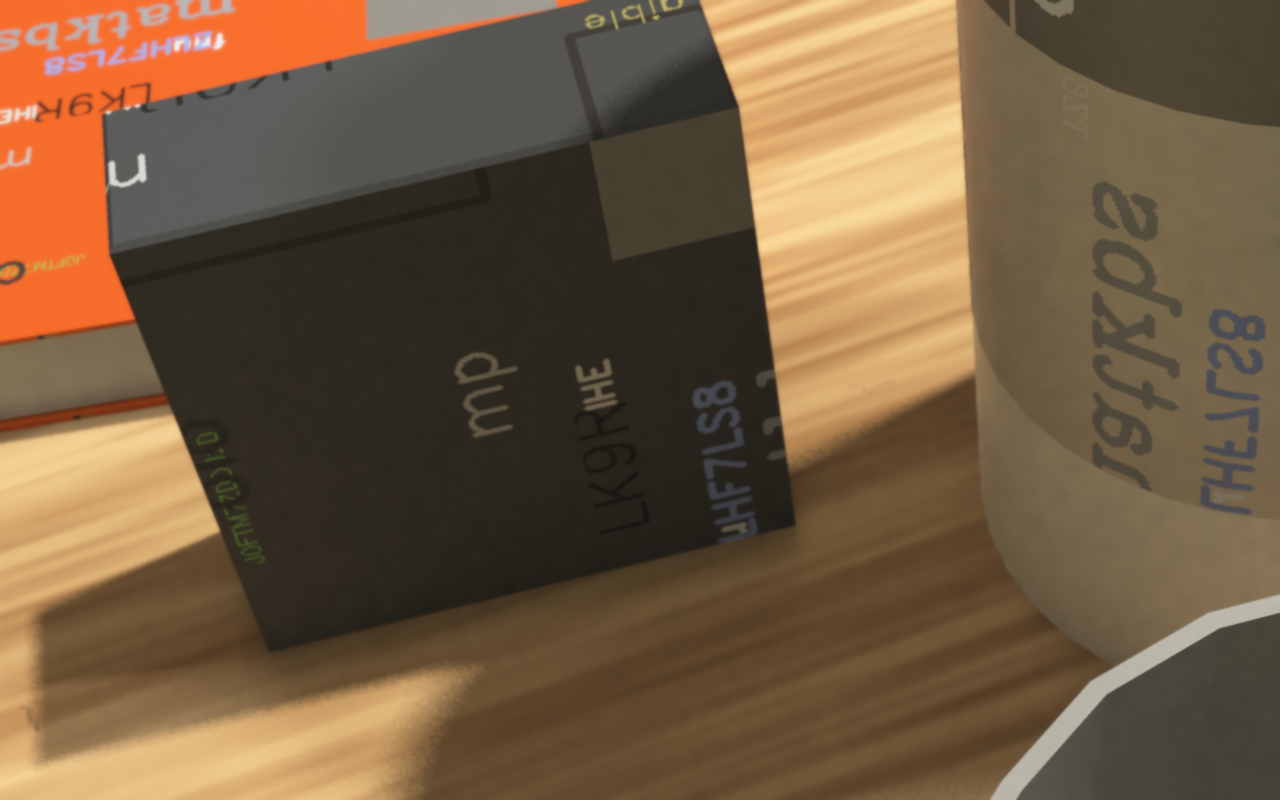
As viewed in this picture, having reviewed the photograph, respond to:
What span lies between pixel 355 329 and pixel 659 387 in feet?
0.15

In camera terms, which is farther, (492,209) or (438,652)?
(438,652)

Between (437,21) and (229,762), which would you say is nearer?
(229,762)

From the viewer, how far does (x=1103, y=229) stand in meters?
0.28

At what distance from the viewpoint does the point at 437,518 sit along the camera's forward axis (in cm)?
34.4

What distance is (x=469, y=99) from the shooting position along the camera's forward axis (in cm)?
31.0

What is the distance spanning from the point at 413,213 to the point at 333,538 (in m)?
0.06

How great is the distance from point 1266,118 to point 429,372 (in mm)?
122

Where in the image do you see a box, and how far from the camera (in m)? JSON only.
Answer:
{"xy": [458, 312], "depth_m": 0.317}

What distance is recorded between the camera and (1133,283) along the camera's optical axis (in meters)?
0.28

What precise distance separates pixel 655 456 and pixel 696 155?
55 mm

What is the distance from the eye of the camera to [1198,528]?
30.4 centimetres

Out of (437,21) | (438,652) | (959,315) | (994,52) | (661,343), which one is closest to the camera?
(994,52)

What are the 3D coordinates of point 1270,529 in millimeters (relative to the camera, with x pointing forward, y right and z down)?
(300, 80, 16)

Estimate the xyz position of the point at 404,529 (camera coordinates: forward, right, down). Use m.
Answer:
(0.344, -0.034, 0.019)

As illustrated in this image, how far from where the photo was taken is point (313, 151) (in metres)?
0.31

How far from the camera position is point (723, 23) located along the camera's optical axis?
45.1 centimetres

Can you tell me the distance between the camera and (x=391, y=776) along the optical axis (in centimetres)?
33.9
